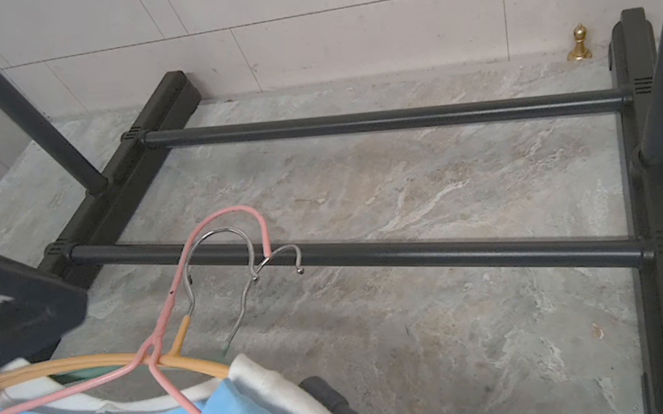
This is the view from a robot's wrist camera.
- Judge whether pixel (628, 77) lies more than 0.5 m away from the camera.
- Nope.
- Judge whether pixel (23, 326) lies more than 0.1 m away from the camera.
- Yep.
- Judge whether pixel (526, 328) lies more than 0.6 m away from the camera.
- Nope.
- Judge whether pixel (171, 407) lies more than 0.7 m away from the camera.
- Nope.
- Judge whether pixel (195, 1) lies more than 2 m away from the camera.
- Nope.
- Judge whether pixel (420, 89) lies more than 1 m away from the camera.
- Nope.
